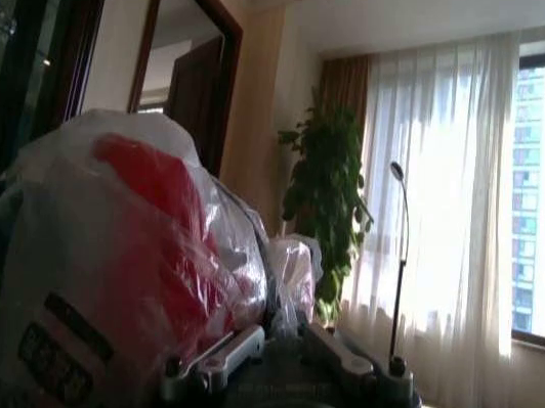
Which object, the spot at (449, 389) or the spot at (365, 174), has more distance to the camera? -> spot at (365, 174)
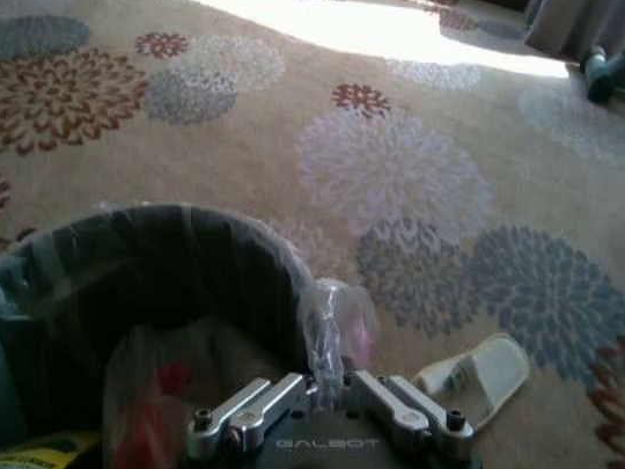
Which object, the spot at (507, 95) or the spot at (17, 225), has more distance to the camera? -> spot at (507, 95)
